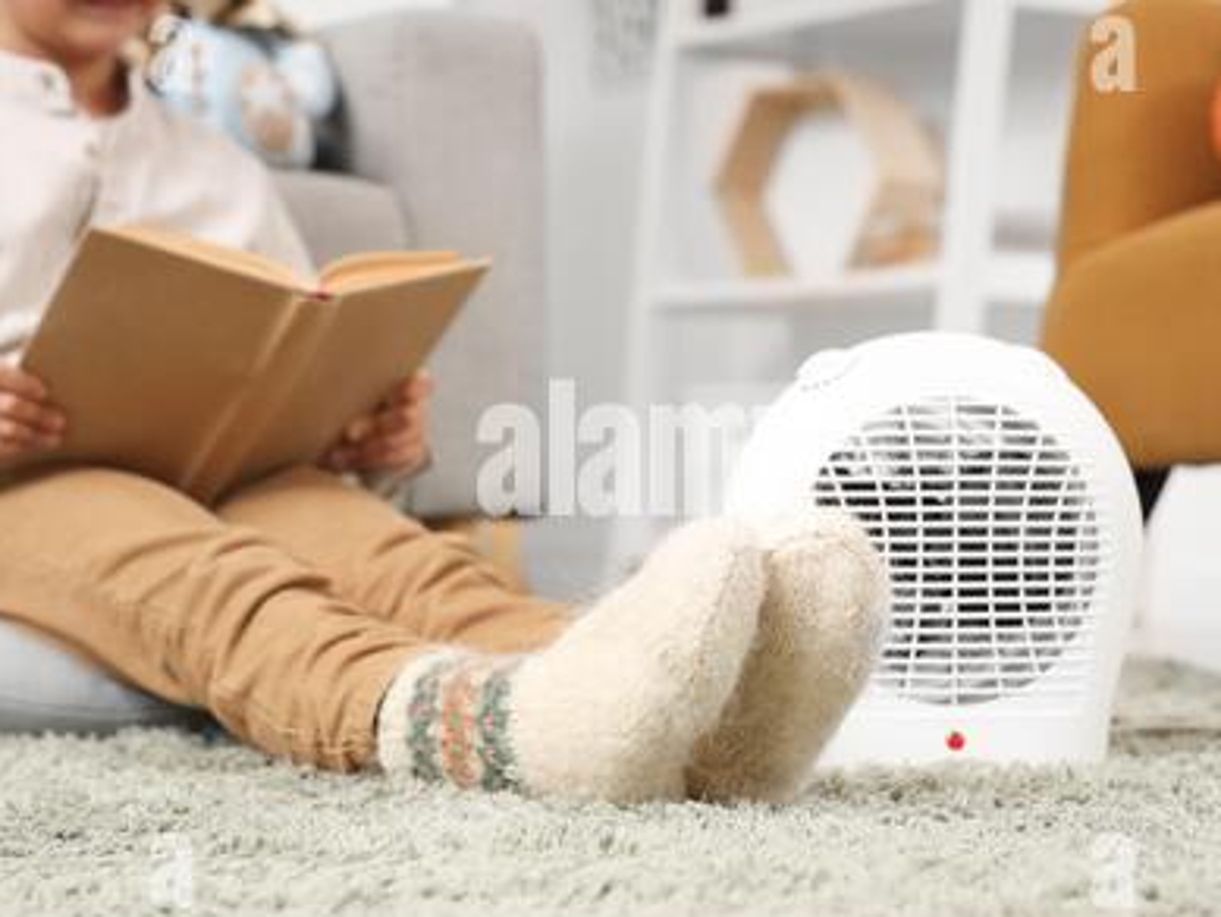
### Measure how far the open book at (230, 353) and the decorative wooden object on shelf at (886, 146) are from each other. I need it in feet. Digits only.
4

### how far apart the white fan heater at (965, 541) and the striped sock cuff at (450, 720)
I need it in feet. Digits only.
1

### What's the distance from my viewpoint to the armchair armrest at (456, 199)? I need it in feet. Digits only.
8

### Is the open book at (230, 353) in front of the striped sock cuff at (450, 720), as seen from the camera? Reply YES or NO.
NO

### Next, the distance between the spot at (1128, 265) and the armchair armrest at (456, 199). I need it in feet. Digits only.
2

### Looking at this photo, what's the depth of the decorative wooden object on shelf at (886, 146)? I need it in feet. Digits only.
10

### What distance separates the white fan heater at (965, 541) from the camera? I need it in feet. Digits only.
5

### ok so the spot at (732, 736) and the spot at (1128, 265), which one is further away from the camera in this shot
spot at (1128, 265)

